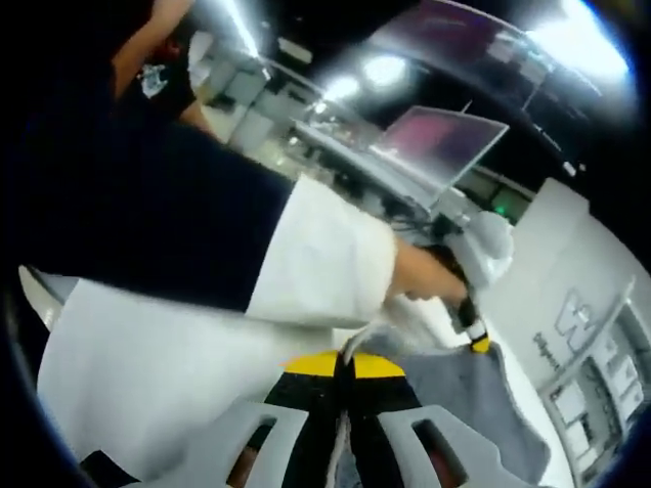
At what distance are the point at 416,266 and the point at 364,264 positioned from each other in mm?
88

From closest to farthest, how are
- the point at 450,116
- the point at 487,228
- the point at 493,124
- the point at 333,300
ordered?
the point at 333,300 < the point at 487,228 < the point at 493,124 < the point at 450,116

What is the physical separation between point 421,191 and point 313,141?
20.9cm

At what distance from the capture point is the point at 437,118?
413mm

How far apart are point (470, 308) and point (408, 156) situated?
14.00 inches

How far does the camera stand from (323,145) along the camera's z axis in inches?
10.02

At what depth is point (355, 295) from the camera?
14.4 cm

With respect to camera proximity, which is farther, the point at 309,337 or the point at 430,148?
the point at 430,148

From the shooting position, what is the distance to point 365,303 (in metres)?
0.14

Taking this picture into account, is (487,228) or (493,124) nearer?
(487,228)

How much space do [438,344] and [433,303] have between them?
0.15 metres

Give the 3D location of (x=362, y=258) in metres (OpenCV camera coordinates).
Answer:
(0.025, 0.010, 0.145)

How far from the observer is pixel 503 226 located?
0.17 meters

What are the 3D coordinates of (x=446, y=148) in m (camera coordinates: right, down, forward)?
(0.233, -0.190, 0.348)

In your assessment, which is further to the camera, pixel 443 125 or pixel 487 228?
pixel 443 125

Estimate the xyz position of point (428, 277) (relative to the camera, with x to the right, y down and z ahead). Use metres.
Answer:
(0.107, 0.035, 0.207)

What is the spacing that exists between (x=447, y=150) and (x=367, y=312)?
1.199 ft

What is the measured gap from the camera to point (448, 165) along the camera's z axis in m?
0.33

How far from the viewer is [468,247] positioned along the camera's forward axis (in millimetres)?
199

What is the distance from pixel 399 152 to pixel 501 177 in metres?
3.85

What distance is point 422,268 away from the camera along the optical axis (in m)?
0.21

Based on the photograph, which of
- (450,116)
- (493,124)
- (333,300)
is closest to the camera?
(333,300)

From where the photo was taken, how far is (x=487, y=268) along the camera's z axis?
0.19 m
